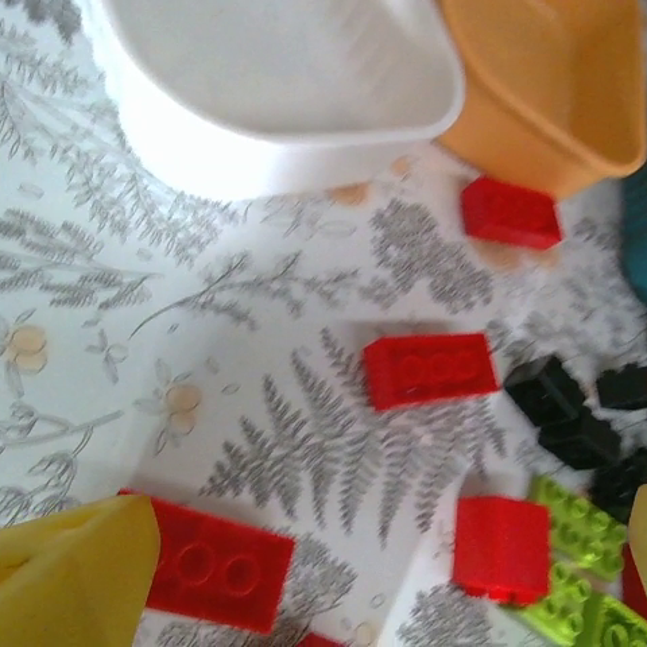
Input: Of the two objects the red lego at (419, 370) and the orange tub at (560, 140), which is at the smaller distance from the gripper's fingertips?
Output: red lego
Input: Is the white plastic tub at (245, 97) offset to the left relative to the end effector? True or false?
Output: true
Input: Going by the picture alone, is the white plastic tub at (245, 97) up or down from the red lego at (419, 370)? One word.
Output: up
